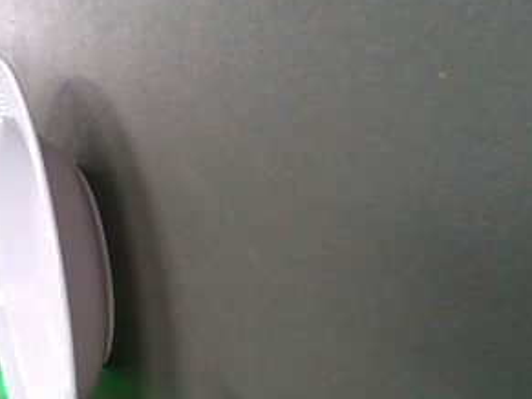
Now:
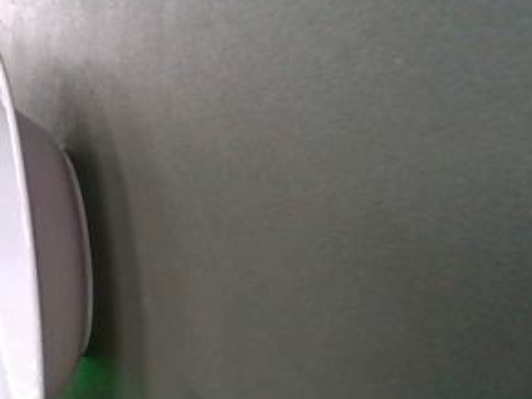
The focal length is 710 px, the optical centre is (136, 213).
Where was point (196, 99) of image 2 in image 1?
[225, 114]
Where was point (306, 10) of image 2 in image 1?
[341, 28]
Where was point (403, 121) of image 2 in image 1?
[447, 130]
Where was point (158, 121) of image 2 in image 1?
[182, 135]
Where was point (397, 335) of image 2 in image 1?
[449, 329]
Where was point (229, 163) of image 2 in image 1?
[263, 174]
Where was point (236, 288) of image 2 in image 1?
[275, 292]
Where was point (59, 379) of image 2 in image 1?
[86, 391]
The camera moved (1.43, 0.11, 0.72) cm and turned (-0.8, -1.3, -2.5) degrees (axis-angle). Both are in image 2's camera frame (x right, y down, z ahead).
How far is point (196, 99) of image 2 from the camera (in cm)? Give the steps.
Match in image 1: (225, 114)
Lens distortion: small
With the camera's turn undone = (225, 114) rotated by (0.8, 1.3, 2.5) degrees = (246, 108)
Disparity in x = 246 − 196 = 50 px
Pixels from centre = 246 − 136 = 110 px
Depth = (focal length × move right − pixels from centre × move ahead) / disparity = (710 × 1.43 − 110 × 0.72) / 50 = (1015.3 − 79.2) / 50 = 936.1 / 50 = 18.7 cm
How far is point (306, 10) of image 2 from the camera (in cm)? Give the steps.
Match in image 1: (341, 28)
Lens distortion: small
With the camera's turn undone = (341, 28) rotated by (0.8, 1.3, 2.5) degrees = (368, 26)
Disparity in x = 368 − 306 = 62 px
Pixels from centre = 368 − 136 = 232 px
Depth = (focal length × move right − pixels from centre × move ahead) / disparity = (710 × 1.43 − 232 × 0.72) / 62 = (1015.3 − 167.04) / 62 = 848.26 / 62 = 13.7 cm
